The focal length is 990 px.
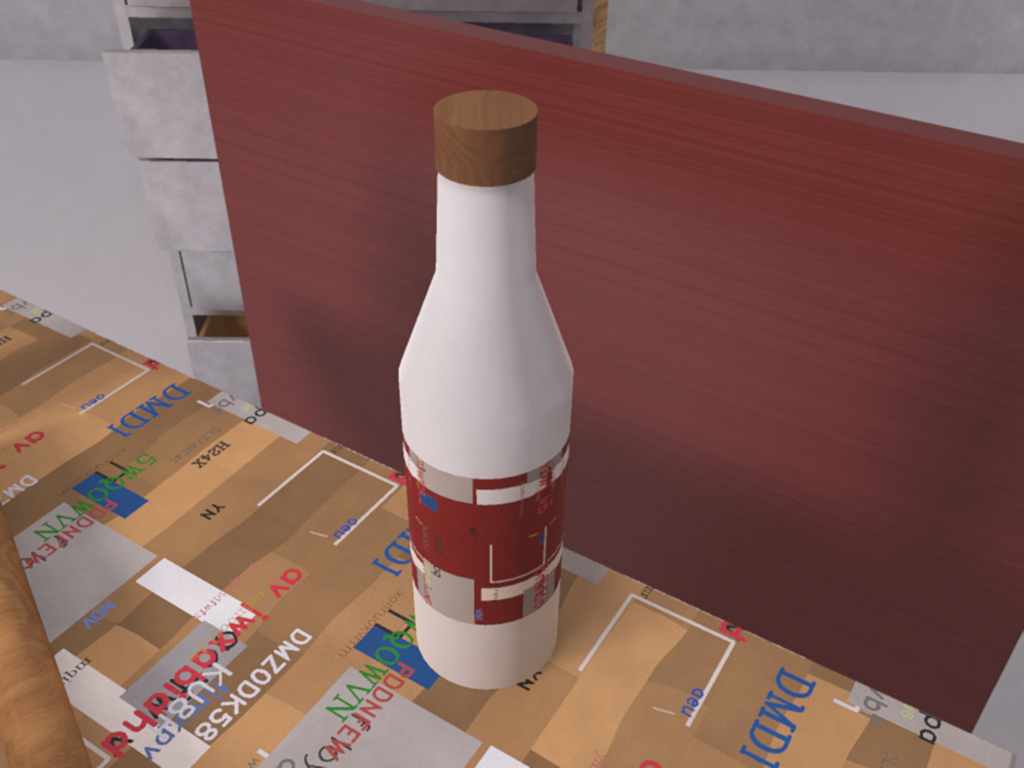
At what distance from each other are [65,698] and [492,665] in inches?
6.38

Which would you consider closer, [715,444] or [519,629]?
[519,629]

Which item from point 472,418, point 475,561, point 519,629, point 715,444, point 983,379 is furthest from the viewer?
point 715,444

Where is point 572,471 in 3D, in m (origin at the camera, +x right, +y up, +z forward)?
(0.046, -0.066, 0.752)

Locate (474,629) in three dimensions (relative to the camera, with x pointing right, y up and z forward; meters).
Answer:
(-0.014, -0.094, 0.378)

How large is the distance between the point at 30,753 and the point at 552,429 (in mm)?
216

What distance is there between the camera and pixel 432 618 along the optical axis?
38.6 cm

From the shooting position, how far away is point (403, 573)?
448 millimetres

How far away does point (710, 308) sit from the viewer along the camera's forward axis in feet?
1.996

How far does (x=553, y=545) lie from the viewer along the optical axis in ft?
1.211

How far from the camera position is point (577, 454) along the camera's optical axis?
0.739 m

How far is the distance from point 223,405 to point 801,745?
1.114 ft

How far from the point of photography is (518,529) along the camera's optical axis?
1.141ft

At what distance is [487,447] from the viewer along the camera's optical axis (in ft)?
1.056

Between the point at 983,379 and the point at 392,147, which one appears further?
the point at 392,147

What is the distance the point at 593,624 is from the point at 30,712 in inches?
8.70

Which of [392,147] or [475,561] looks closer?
[475,561]

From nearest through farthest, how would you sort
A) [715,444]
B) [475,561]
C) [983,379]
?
[475,561] < [983,379] < [715,444]

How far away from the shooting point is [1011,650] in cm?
61.9

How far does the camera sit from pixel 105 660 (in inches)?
16.08

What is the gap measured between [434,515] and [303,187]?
465 mm

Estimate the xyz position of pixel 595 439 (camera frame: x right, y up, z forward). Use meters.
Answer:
(0.061, -0.040, 0.721)

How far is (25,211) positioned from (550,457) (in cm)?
224.7
